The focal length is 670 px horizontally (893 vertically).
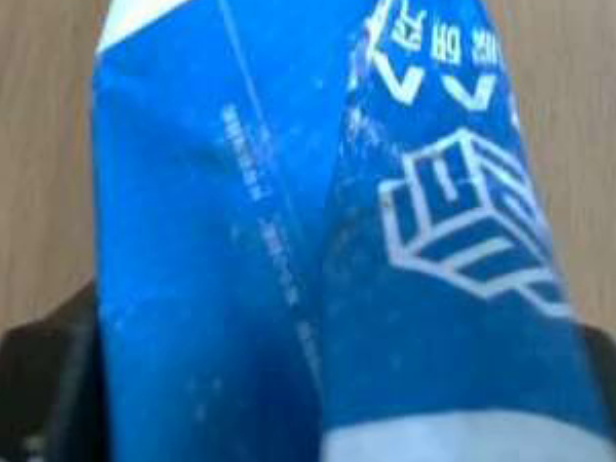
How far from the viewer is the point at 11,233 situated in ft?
0.460

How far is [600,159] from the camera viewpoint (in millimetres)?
155

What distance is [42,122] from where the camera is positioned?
0.501ft

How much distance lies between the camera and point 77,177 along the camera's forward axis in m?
0.147

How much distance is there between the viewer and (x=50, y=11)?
0.547ft

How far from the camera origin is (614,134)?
6.21 inches

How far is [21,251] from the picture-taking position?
0.138m

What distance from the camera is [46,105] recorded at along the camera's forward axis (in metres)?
0.155

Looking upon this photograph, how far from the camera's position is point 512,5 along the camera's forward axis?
0.173 m

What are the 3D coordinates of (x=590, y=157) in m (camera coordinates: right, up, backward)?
(0.061, 0.012, -0.155)
